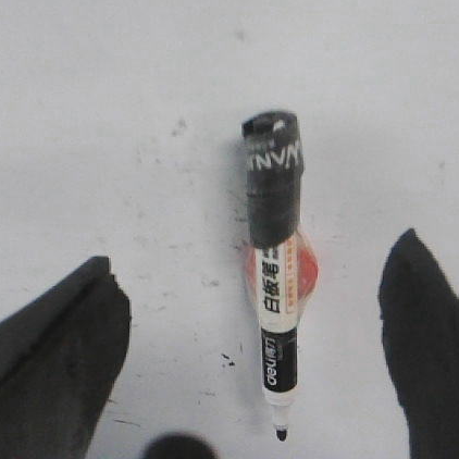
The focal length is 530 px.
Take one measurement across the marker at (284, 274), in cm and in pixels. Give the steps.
True size ≈ 2.9 cm
Endpoints: (247, 276), (316, 274)
Size in pixels = sqrt((316 - 247)^2 + (276 - 274)^2) = 69 px
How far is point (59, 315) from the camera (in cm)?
8.9
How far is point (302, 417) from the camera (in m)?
0.255
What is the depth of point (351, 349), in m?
0.242
